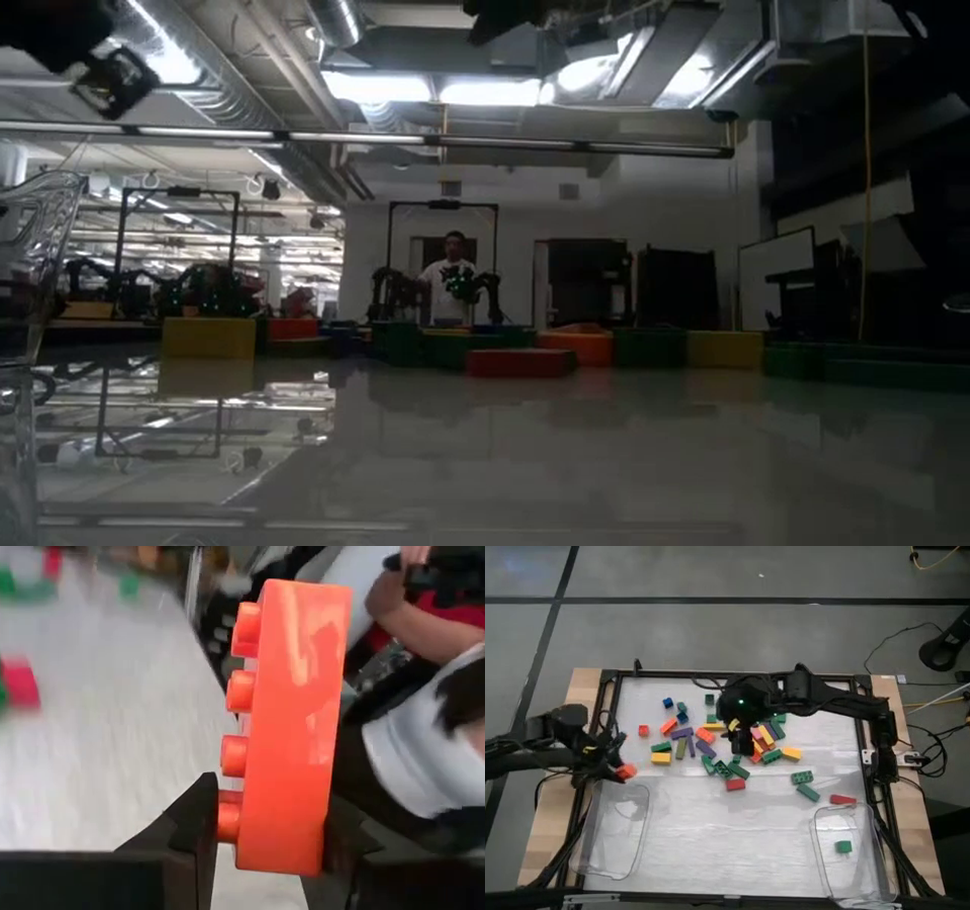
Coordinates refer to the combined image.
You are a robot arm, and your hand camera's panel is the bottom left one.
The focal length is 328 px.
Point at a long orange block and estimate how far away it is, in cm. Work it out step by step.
Location: (286, 719)
Edge pixels: (265, 870), (296, 580)
Size in pixels = √((296 - 265)² + (870 - 580)²) = 292 px
True size ≈ 7.3 cm
Depth = focal length × true size / size in pixels = 328 × 7.3 / 292 = 8.2 cm
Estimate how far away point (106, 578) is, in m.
0.621
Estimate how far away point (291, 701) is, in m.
0.081
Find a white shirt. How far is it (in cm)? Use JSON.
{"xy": [434, 738], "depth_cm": 65.9}
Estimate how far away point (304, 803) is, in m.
0.079
